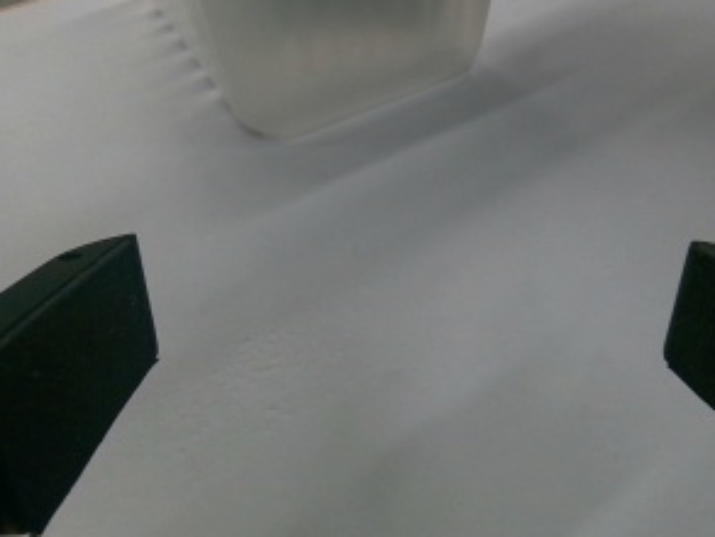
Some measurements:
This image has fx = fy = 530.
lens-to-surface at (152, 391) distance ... 17 centimetres
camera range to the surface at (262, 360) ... 18 centimetres
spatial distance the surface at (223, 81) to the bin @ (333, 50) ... 5 centimetres
